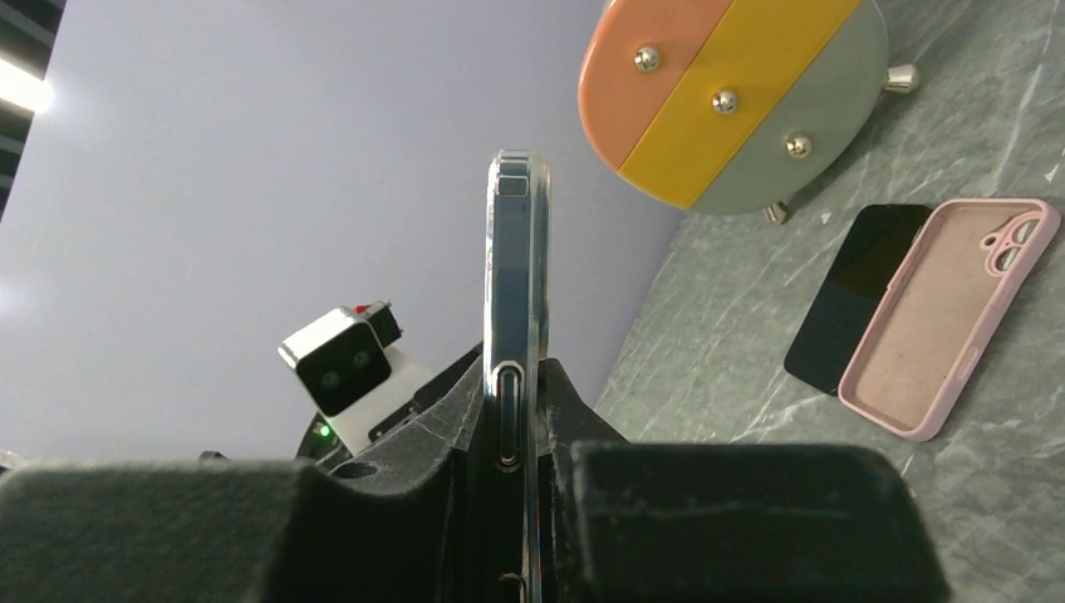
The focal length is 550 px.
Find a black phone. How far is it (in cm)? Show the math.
Position in the image: (886, 226)
Edge pixels: (805, 382), (898, 205)
Apparent size = √((898 − 805)² + (382 − 205)²) = 200 px
Real size ≈ 14.6 cm
Depth = focal length × real size / apparent size = 550 × 14.6 / 200 = 40.1 cm
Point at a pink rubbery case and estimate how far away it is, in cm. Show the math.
Position in the image: (981, 241)
Edge pixels: (875, 423), (1007, 199)
Apparent size = √((1007 − 875)² + (423 − 199)²) = 260 px
Real size ≈ 15.4 cm
Depth = focal length × real size / apparent size = 550 × 15.4 / 260 = 32.6 cm
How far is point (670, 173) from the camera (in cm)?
50.9
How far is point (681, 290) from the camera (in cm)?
70.1
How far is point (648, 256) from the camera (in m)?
0.818
